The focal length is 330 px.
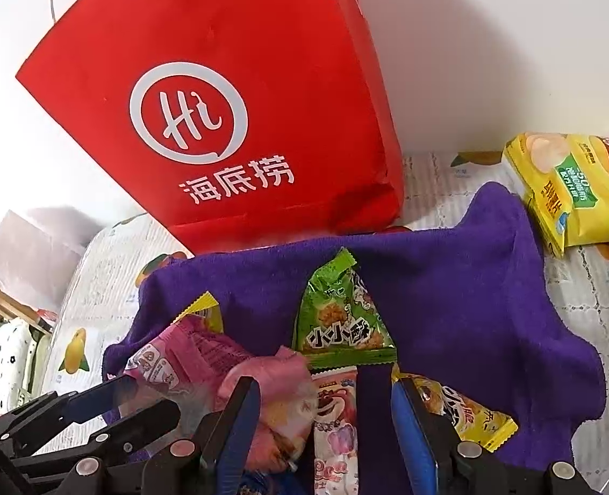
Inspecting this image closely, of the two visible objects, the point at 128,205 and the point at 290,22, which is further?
the point at 128,205

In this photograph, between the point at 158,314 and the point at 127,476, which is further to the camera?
the point at 158,314

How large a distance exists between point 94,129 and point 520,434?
0.35m

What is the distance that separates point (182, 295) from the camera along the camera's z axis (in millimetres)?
290

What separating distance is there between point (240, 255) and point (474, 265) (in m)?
0.18

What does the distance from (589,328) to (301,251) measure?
0.23 m

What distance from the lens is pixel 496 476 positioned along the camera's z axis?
0.173 ft

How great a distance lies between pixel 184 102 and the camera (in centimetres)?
18.3

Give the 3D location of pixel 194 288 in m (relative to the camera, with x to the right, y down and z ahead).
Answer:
(-0.100, 0.035, 0.286)

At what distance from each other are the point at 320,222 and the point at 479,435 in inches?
7.61

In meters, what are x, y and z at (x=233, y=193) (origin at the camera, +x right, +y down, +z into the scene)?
(-0.055, -0.043, 0.253)

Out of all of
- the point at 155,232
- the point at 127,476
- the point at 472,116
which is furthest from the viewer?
the point at 155,232

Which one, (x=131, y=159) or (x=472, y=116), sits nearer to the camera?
(x=131, y=159)

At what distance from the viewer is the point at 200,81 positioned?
0.17 metres

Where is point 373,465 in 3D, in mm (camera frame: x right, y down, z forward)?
(41, 131, 165)

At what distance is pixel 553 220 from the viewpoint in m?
0.19

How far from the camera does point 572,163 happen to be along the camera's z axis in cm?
18.6

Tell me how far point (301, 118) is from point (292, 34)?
0.06 meters

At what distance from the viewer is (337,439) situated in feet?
0.51

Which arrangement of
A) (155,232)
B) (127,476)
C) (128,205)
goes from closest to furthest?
1. (127,476)
2. (155,232)
3. (128,205)

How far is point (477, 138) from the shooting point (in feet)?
0.96

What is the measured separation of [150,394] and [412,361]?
17.9cm

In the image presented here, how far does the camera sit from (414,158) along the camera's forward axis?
32.5 cm
